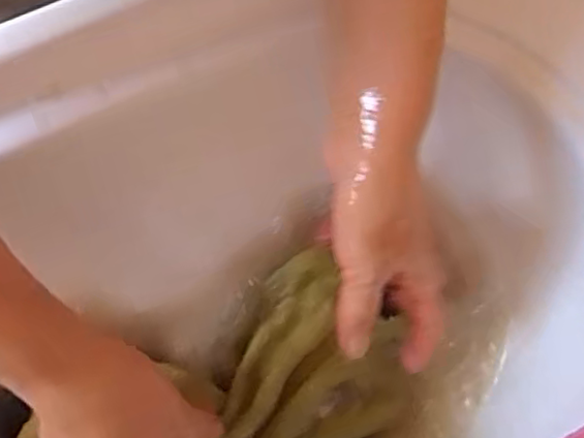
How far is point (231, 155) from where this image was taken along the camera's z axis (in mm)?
450

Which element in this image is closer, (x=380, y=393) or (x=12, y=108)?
(x=12, y=108)

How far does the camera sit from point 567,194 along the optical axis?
0.388 m

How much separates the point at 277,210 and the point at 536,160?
0.583ft

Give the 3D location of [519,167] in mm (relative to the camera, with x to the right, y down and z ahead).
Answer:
(146, -33, 415)

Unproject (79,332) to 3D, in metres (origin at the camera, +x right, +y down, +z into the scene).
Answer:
(-0.103, 0.055, 0.332)

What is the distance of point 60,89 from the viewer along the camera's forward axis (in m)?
0.374

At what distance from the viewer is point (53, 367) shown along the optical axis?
32.0cm

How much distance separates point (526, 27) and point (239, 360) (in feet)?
0.964

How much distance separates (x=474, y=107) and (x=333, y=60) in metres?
0.130

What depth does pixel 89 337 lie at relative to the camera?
13.19 inches

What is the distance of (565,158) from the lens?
1.245ft

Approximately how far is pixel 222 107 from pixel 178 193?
66 mm

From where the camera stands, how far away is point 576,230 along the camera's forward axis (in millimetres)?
388

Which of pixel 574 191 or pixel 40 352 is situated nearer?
pixel 40 352

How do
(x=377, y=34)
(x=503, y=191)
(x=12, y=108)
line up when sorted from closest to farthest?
1. (x=377, y=34)
2. (x=12, y=108)
3. (x=503, y=191)

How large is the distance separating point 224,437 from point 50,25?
0.258 m

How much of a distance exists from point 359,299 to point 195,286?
14.6 centimetres

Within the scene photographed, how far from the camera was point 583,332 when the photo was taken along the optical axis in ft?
1.379

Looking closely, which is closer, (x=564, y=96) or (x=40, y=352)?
(x=40, y=352)

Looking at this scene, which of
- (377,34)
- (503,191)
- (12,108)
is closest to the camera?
(377,34)

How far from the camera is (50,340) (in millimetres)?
322

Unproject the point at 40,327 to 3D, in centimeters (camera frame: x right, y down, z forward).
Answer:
(-11.7, 5.0, 32.1)
